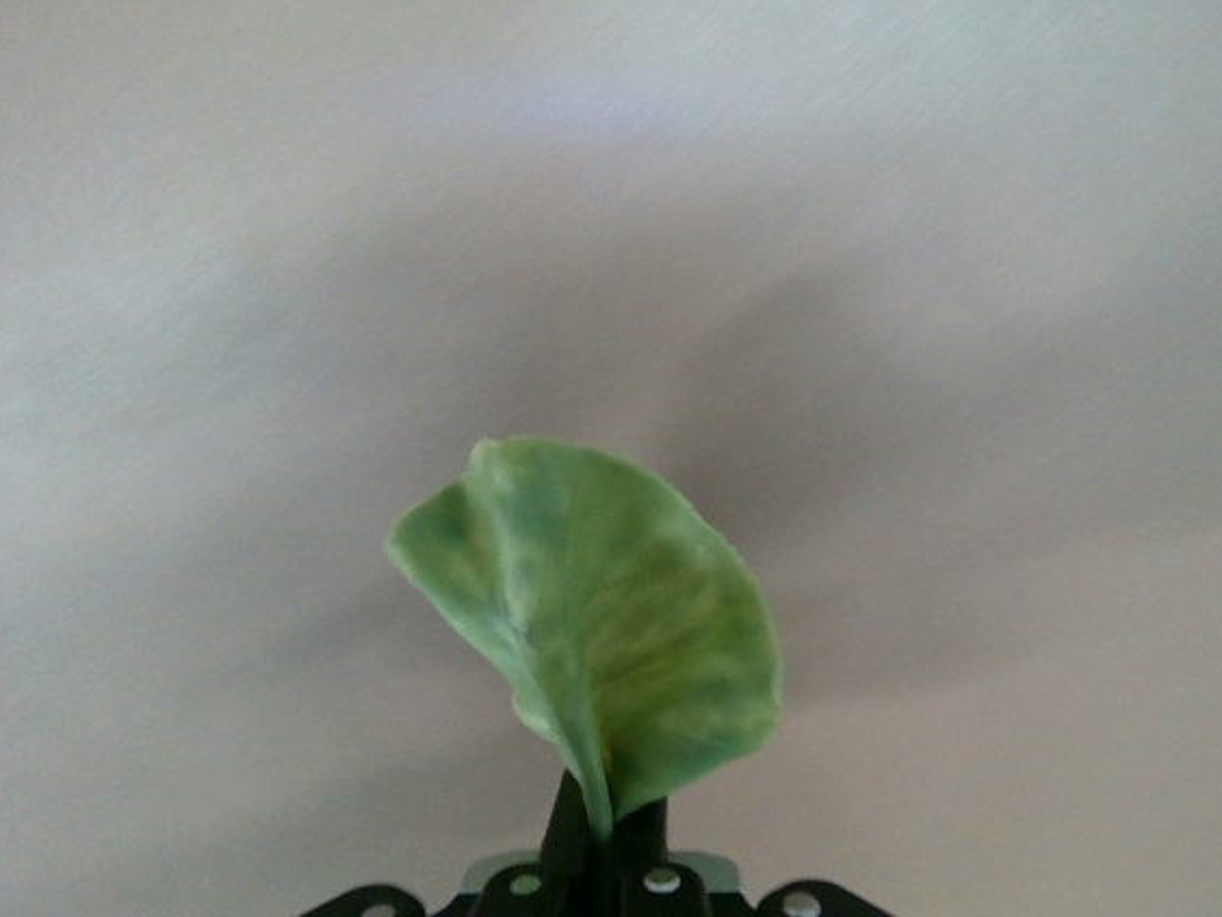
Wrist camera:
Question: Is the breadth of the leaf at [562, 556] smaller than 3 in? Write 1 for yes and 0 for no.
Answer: 1

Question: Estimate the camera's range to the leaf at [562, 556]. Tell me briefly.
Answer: Seen from the camera, the leaf at [562, 556] lies at a depth of 14.0 cm.

